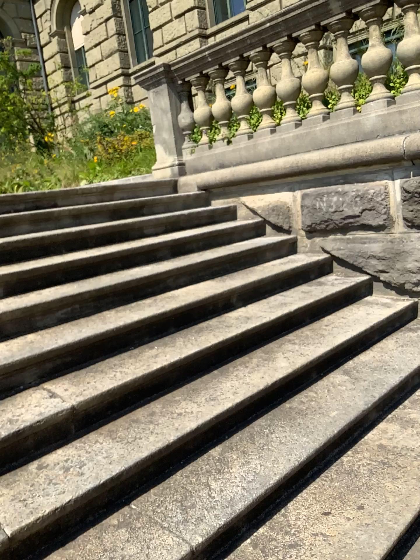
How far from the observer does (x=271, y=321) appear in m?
2.79

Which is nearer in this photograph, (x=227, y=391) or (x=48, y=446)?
(x=48, y=446)

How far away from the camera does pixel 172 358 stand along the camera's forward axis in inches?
84.6

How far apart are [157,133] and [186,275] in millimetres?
2393

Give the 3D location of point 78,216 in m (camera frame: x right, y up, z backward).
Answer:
(-0.98, 0.43, -3.52)

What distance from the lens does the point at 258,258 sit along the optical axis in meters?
3.59

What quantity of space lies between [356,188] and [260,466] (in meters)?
2.14

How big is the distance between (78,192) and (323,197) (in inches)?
76.5

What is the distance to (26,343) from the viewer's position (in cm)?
208

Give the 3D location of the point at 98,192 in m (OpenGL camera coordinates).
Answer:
(-0.91, 0.67, -3.89)

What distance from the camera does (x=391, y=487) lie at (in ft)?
5.72

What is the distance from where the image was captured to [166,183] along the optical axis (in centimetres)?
419

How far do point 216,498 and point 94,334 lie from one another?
3.31 ft

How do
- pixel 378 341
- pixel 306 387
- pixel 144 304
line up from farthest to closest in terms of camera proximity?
pixel 378 341
pixel 144 304
pixel 306 387

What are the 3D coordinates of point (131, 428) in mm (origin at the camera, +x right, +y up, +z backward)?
(-304, -605, -1836)

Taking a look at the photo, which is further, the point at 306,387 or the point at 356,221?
the point at 356,221

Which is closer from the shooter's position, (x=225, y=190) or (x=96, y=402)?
(x=96, y=402)

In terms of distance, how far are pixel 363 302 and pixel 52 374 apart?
6.66 feet

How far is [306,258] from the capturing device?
3.25 metres

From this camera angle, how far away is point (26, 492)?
1481 mm

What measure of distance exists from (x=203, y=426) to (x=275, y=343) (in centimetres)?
87

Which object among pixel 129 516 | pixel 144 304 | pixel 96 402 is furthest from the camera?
pixel 144 304

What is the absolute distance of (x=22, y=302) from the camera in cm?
241
